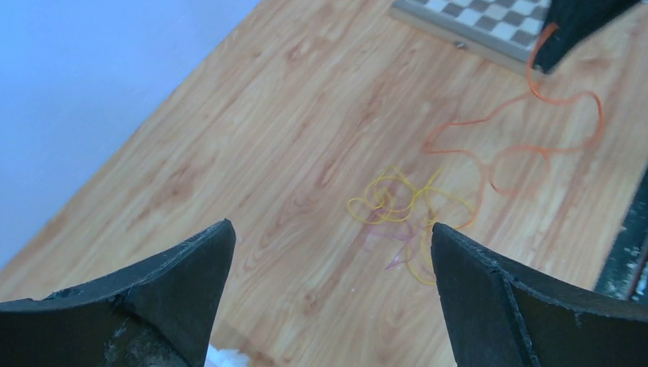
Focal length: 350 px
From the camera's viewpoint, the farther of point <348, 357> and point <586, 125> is point <586, 125>.
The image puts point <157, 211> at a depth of 53.6 centimeters.
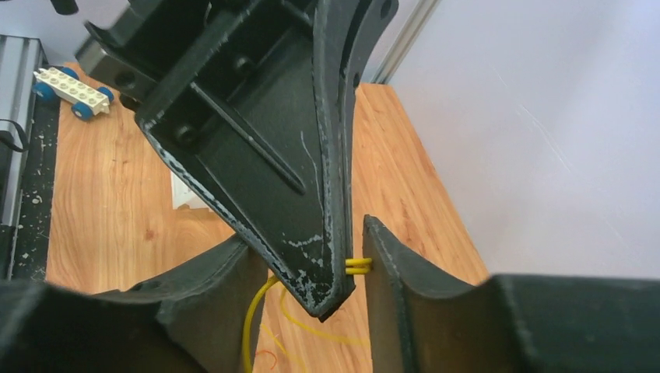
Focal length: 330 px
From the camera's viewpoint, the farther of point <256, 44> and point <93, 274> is point <93, 274>.
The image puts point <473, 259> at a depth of 66.4 centimeters.
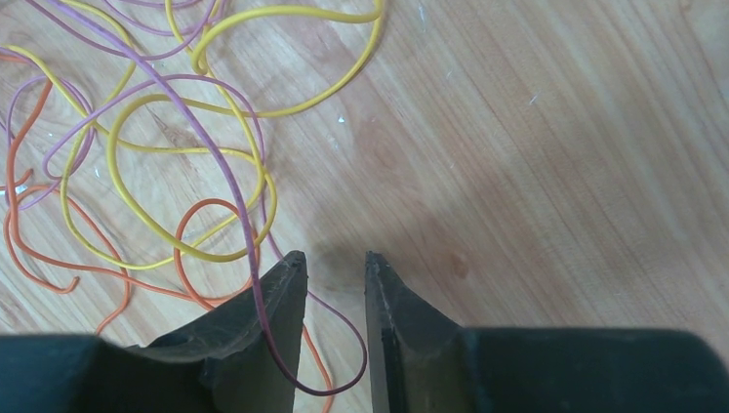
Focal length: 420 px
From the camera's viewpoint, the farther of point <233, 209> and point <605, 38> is point <233, 209>.
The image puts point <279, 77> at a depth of 14.0 centimeters.
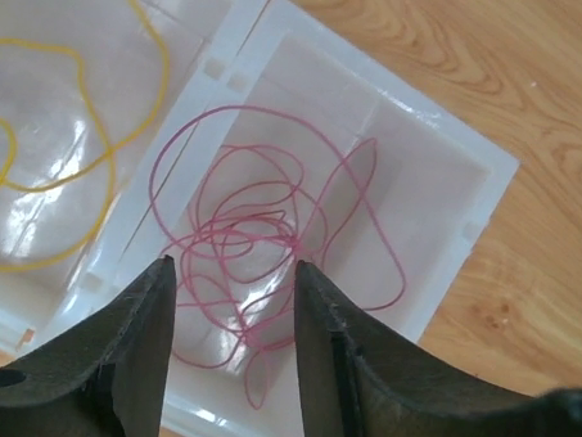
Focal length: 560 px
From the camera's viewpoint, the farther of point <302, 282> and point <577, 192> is point <577, 192>.
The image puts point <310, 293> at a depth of 11.9 centimeters.
